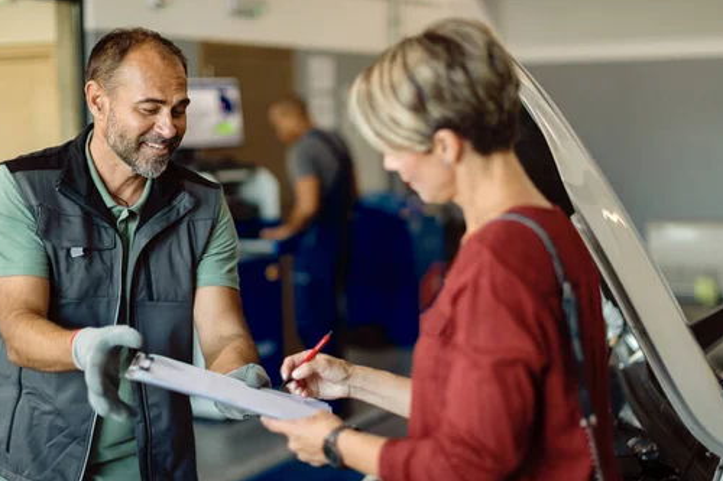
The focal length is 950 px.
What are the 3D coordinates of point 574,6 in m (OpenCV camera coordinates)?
(1.94, -2.14, 8.67)

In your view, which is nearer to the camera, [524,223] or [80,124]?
[524,223]

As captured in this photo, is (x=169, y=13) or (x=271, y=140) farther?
(x=271, y=140)

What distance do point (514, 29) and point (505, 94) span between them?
26.2 ft

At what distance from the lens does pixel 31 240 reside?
6.16ft

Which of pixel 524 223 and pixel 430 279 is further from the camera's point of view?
pixel 430 279

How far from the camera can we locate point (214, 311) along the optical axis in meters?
2.08

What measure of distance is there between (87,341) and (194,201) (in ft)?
1.59

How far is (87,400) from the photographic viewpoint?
1.93m

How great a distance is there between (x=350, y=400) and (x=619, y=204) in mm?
3975

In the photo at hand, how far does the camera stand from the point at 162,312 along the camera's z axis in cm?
204

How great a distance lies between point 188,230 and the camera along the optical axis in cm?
205

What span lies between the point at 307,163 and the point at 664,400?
3.80 metres

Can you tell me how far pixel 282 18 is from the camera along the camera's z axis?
678 centimetres

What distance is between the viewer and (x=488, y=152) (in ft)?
4.42

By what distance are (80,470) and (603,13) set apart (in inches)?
298

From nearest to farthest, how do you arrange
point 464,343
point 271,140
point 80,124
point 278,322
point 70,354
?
1. point 464,343
2. point 70,354
3. point 80,124
4. point 278,322
5. point 271,140

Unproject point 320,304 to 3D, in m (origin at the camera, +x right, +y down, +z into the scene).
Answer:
(-0.26, 0.40, 5.99)

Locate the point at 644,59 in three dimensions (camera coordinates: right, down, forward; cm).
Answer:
(249, -159, 834)

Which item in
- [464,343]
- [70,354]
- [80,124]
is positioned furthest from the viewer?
[80,124]

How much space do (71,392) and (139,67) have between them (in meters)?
0.67

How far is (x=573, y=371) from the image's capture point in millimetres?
1316

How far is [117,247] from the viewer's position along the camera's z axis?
1965 mm
